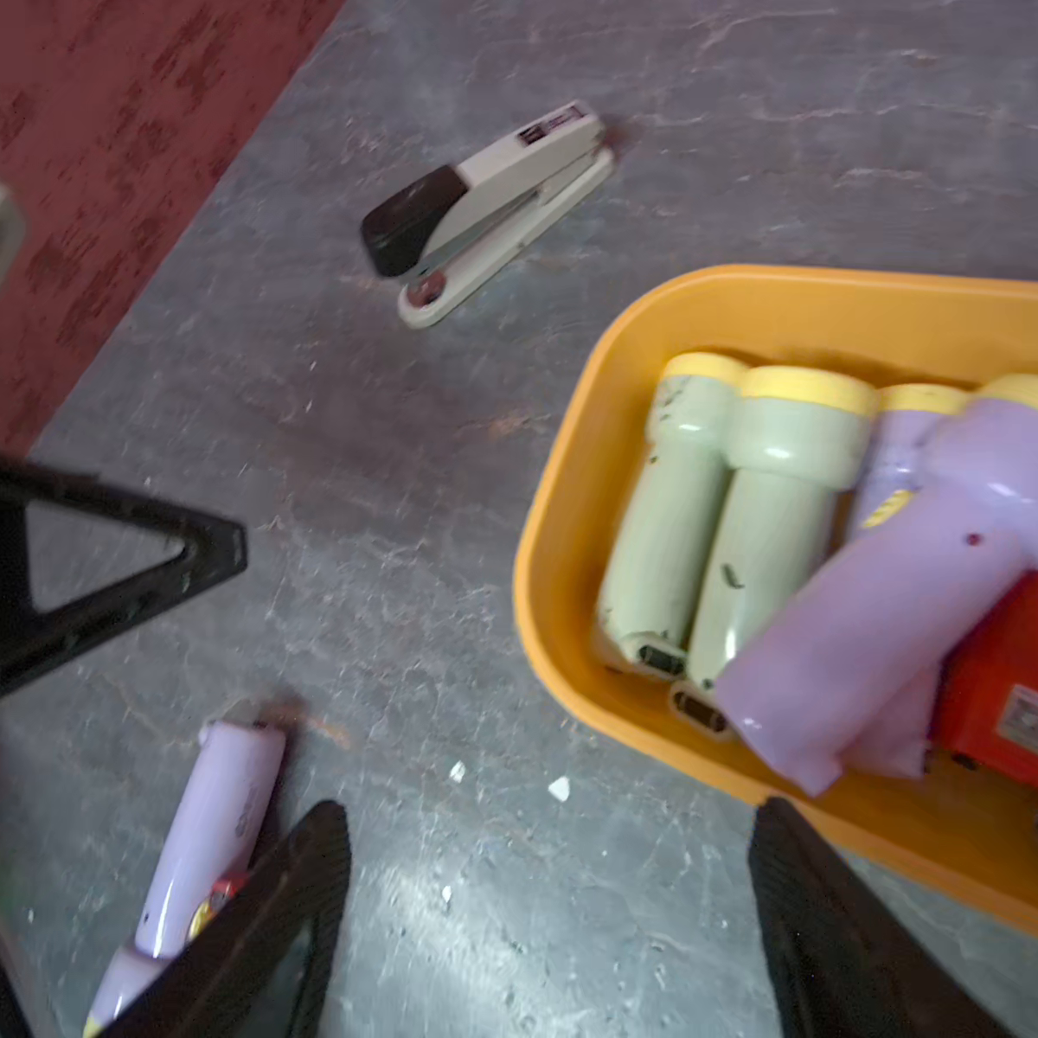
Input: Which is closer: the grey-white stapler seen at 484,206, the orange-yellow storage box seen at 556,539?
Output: The orange-yellow storage box.
